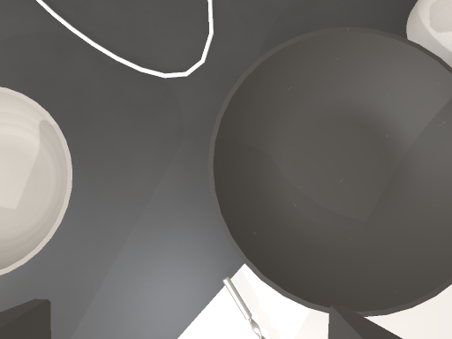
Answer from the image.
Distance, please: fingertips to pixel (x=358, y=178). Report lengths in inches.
6.2 inches away.
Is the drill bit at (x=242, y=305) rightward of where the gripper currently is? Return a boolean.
true
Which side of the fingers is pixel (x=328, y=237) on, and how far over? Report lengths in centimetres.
Around 8.0 centimetres to the right.
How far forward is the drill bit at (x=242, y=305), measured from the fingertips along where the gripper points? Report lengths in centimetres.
It's 10.3 centimetres.
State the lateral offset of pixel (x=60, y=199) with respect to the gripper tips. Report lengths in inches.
About 3.7 inches to the left.
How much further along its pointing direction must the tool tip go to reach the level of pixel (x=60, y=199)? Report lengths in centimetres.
Pixel (x=60, y=199) is 10.7 centimetres ahead.
